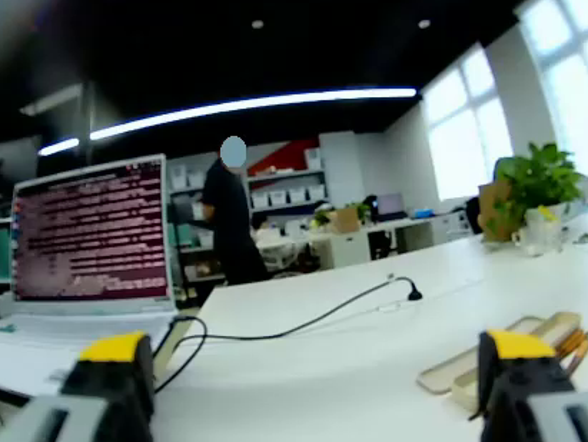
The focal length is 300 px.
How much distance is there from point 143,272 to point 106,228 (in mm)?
98

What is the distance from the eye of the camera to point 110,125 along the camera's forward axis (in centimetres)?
346.1

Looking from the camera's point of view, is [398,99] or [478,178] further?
[398,99]

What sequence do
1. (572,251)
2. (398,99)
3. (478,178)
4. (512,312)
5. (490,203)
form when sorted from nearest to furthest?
(512,312) < (572,251) < (490,203) < (478,178) < (398,99)

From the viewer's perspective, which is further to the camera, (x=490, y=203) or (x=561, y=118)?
(x=561, y=118)

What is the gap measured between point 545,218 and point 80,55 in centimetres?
347.1

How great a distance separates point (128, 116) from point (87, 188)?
384.1cm

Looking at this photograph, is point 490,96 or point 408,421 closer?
point 408,421

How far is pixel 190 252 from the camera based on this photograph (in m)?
4.666

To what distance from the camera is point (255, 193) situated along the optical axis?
5019 mm

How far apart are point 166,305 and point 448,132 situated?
13.672 ft

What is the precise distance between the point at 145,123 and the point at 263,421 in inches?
162.24

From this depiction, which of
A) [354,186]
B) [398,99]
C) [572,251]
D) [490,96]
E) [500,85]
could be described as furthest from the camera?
[354,186]

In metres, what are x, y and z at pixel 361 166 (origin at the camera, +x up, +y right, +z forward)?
(0.991, 1.223, 5.333)

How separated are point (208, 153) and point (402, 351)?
5.093m

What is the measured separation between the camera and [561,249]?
652 millimetres

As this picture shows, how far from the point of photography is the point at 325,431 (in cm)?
26.4

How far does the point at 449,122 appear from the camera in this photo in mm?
3532

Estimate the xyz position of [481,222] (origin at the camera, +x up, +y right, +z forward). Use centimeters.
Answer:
(-1.5, 80.4, 111.6)

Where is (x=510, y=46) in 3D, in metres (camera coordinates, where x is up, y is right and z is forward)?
(1.791, 2.202, 2.102)

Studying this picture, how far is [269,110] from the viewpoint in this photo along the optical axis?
4.607 meters

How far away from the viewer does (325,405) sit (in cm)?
31.6

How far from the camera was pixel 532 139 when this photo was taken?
85.78 inches
